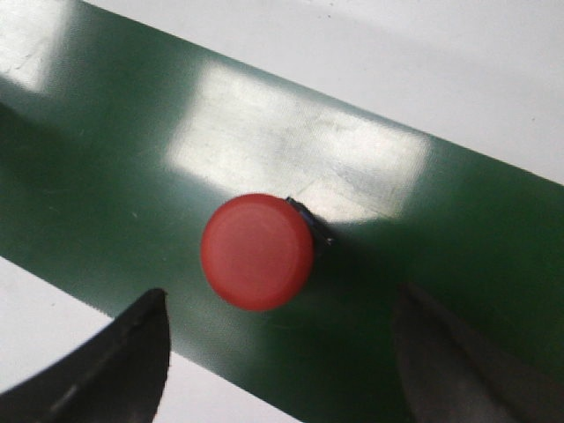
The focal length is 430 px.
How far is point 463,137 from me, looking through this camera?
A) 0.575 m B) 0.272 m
B
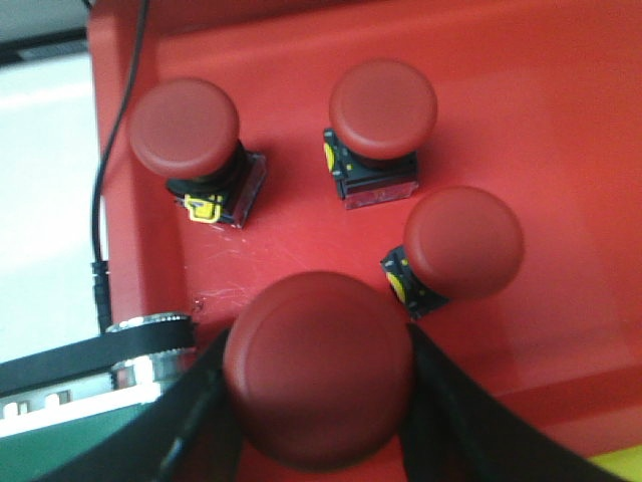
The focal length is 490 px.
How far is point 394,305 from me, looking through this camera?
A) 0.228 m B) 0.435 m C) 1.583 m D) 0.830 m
A
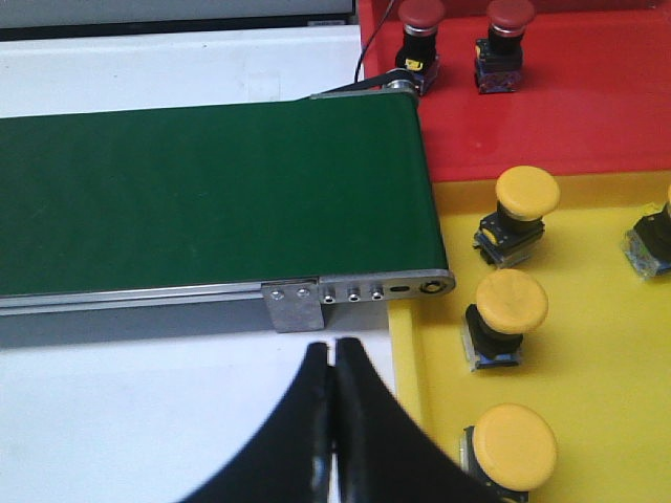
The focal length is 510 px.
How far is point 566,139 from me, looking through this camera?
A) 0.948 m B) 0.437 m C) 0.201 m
B
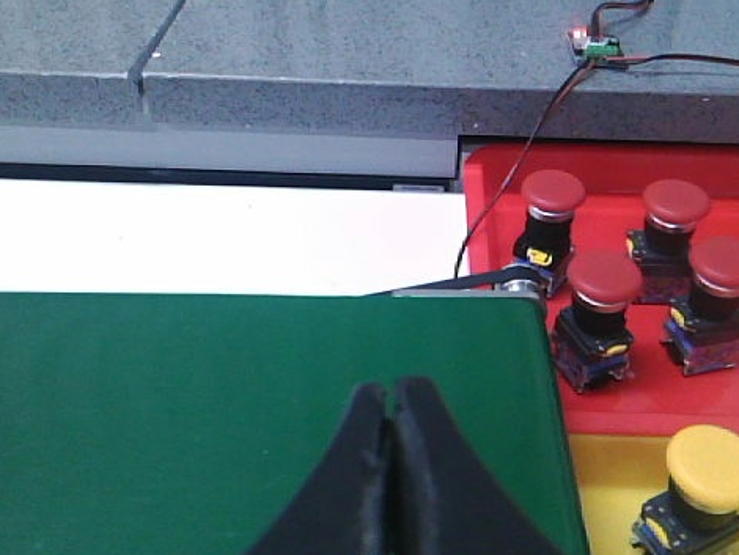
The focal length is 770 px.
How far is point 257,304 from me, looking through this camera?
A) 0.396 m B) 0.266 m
A
